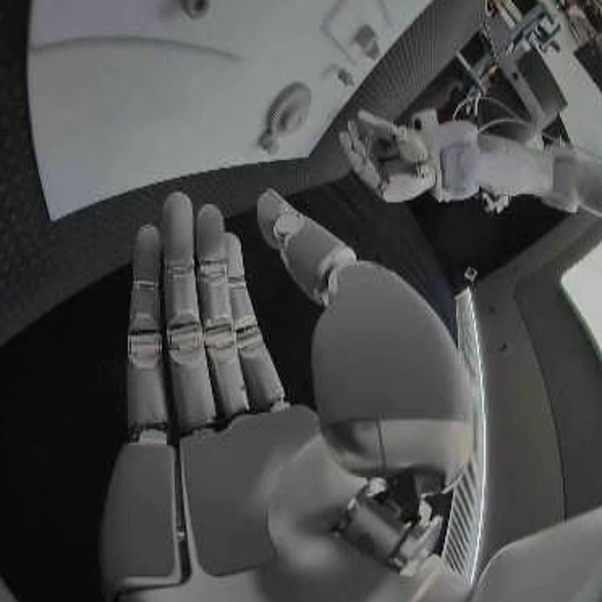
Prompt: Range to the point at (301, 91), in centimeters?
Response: 19.2

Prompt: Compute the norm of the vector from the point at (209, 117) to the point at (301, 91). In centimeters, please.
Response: 10.8

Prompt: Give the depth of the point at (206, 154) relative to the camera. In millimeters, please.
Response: 186

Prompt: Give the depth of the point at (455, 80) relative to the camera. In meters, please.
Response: 0.797

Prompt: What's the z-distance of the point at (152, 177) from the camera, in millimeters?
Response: 153

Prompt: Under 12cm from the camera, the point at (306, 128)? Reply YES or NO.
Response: NO

